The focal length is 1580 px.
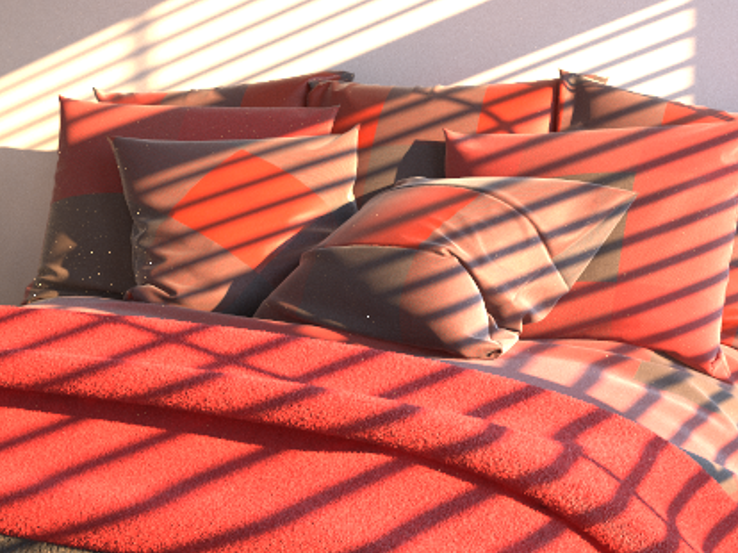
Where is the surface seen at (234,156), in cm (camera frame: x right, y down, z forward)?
(-32, -29, 374)

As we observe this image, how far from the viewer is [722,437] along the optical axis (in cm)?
297

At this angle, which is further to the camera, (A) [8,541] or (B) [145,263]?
(B) [145,263]

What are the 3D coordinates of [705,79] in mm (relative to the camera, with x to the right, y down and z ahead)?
(826, -489, 3972)

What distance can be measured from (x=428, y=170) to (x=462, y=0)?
0.60 m

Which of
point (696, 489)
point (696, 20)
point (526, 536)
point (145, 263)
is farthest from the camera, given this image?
point (696, 20)

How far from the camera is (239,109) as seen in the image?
398cm

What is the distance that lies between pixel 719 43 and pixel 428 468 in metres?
2.06

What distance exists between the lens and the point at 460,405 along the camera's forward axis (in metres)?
2.50

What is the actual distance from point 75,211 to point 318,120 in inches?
25.5

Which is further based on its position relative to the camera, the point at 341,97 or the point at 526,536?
the point at 341,97

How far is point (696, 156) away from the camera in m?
3.41

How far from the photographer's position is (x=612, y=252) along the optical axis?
3329mm

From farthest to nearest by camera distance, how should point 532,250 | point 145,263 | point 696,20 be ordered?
1. point 696,20
2. point 145,263
3. point 532,250

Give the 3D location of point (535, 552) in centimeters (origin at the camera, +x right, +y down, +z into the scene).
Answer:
(21, 35, 208)

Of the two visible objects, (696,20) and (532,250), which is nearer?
(532,250)

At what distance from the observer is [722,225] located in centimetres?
337

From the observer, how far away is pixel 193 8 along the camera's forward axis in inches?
176

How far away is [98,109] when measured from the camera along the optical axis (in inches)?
158

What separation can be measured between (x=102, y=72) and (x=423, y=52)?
1.01 meters

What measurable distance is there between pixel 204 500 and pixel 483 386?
0.57 meters

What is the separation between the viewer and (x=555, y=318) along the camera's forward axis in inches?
131

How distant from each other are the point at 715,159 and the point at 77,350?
1.46 m
